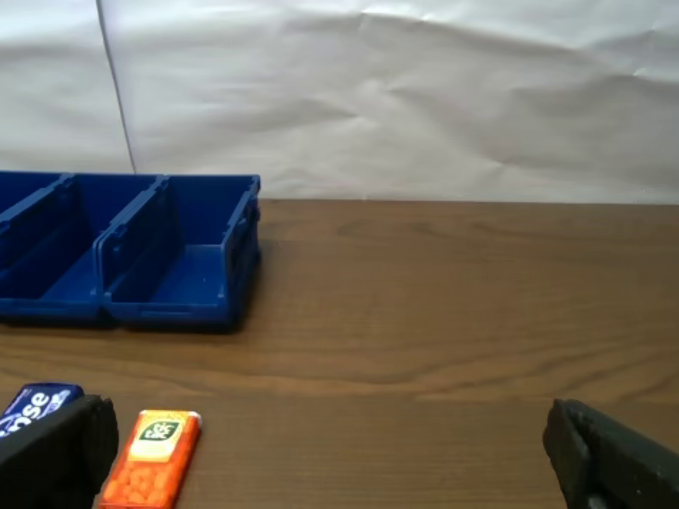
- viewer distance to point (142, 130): 57.0 cm
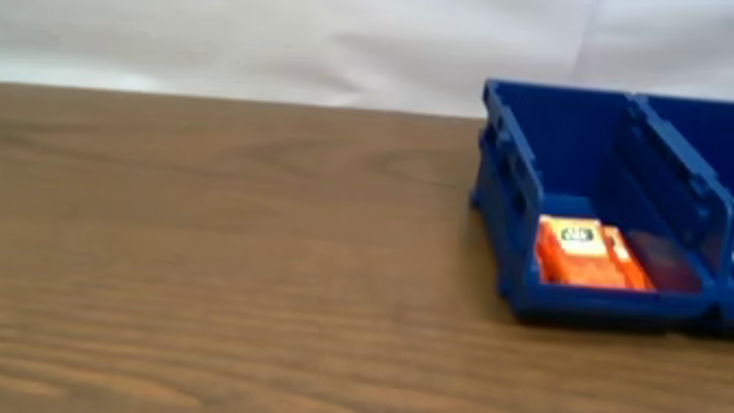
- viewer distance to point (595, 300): 37.4 cm
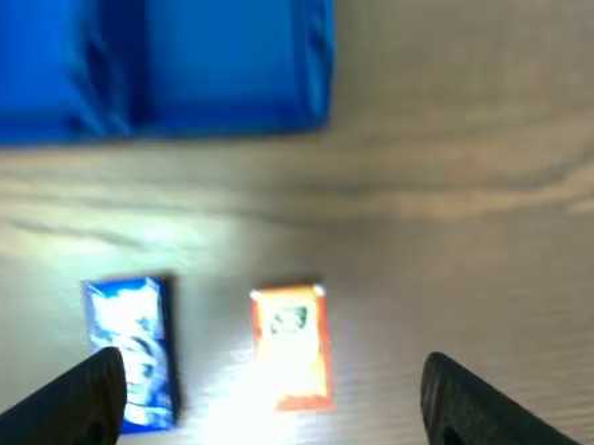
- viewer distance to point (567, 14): 24.8 cm
